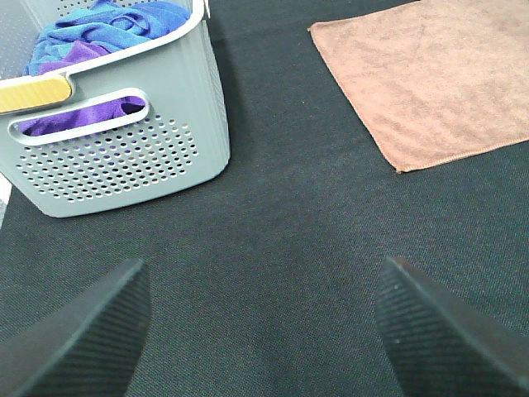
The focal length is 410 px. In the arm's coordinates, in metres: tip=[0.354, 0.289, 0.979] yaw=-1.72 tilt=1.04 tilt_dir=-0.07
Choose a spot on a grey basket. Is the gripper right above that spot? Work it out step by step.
Grey basket: pixel (166, 157)
Going straight down, the gripper lands: below the image
Offset right in the image: about -0.122 m
Offset up in the image: about 0.230 m
Image right, in the arm's axes = (cos(yaw), sin(yaw)) = (cos(-1.72), sin(-1.72)) = (-0.149, -0.989)
Image up, in the arm's axes = (-sin(yaw), cos(yaw)) = (0.989, -0.149)
Move = offset right * image right + offset up * image up = -0.122 * (-0.149, -0.989) + 0.230 * (0.989, -0.149) = (0.246, 0.086) m
Target = tip + move = (0.354, 0.289) + (0.246, 0.086) = (0.600, 0.375) m
Distance to move = sqrt(0.246^2 + 0.086^2) = 0.261 m
Lined up (within 0.02 m)? 0.261 >= 0.02, so no
